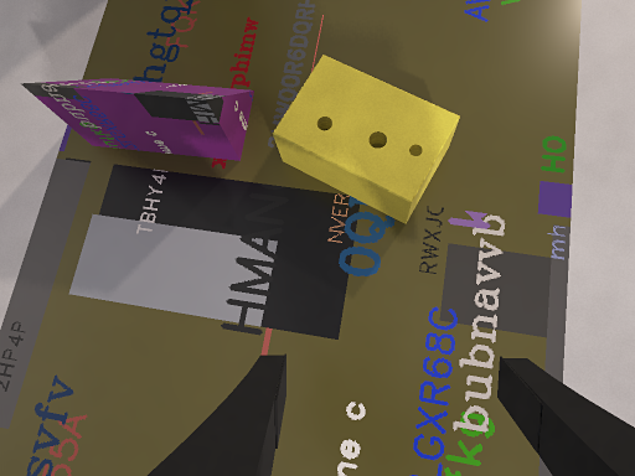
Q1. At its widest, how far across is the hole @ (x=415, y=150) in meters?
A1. ~0.005 m

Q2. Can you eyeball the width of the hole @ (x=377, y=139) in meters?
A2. ~0.008 m

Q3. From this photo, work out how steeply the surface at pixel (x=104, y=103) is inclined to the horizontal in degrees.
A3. ~90°

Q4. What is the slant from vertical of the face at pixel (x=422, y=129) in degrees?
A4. ~90°

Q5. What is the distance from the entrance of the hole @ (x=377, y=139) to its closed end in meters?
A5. ~0.011 m

